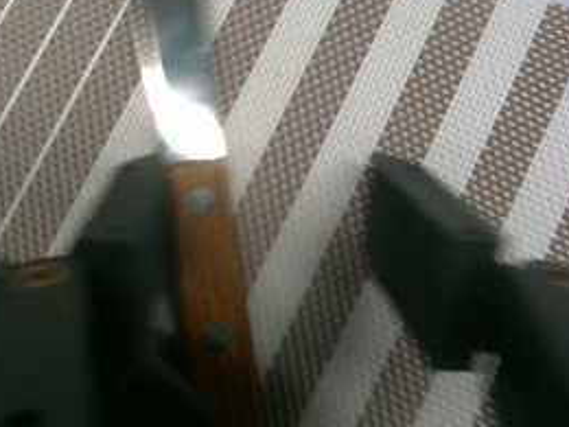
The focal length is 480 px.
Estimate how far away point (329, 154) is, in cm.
11.0
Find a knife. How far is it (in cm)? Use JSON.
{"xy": [173, 47], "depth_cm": 11.3}
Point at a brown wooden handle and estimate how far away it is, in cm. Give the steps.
Position in the image: (211, 281)
Edge pixels: (183, 298), (246, 290)
Size in pixels = sqrt((246 - 183)^2 + (298 - 290)^2) = 64 px
Physical size ≈ 1.3 cm
Distance from the camera = focal length * physical size / size in pixels = 480 * 1.3 / 64 = 9.8 cm
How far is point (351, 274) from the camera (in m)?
0.107
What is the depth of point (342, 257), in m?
0.108
